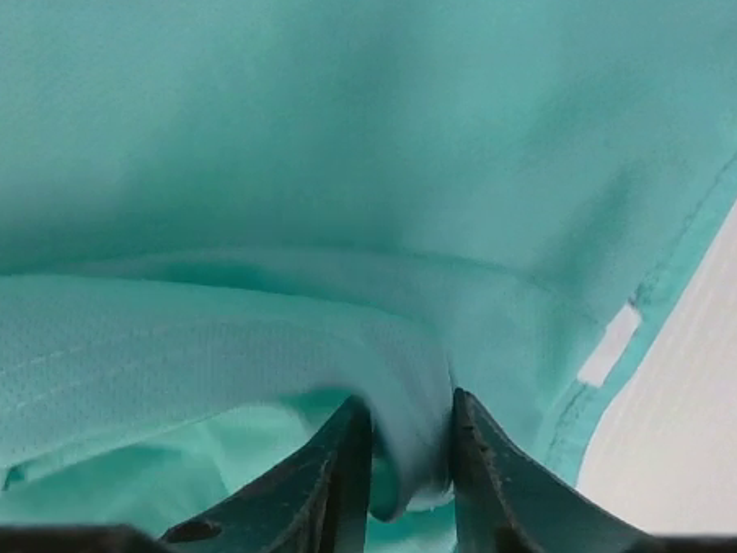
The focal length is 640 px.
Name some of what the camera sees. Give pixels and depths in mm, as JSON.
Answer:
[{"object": "teal t-shirt", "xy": [313, 137], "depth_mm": 155}]

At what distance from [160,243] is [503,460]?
10.5 cm

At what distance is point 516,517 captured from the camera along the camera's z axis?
7.6 centimetres

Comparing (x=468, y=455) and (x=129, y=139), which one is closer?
(x=468, y=455)

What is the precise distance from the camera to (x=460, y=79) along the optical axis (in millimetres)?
150

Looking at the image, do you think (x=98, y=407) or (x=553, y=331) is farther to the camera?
(x=553, y=331)

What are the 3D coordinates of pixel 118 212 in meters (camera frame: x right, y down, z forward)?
(-0.059, -0.015, 0.159)

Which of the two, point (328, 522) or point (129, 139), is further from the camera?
point (129, 139)

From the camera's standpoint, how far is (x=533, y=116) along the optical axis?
0.155m

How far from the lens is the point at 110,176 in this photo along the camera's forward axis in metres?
0.156

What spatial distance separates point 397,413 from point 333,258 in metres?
0.045

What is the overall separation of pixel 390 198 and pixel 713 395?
4.91 inches

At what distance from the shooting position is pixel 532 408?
188mm

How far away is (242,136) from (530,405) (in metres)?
0.111

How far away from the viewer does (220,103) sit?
151 millimetres

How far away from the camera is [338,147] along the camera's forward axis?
0.156 meters

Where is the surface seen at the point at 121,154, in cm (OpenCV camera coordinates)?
(-5.6, -2.8, 15.4)

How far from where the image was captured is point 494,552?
74 mm
